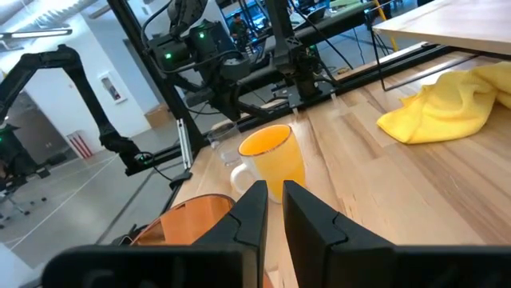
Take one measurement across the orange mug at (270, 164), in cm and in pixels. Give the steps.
True size ≈ 8.8 cm
Edges: (243, 164), (303, 164)
Size in the image = 303 - 243 = 60 px
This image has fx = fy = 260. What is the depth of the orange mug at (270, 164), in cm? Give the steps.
Distance from the camera = focal length · true size / size in the image = 260 · 8.8 / 60 = 38.1 cm
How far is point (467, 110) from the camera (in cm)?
37.0
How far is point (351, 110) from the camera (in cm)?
59.3
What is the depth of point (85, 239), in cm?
240.1
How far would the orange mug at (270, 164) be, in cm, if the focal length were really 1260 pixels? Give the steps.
Distance from the camera = focal length · true size / size in the image = 1260 · 8.8 / 60 = 184.8 cm
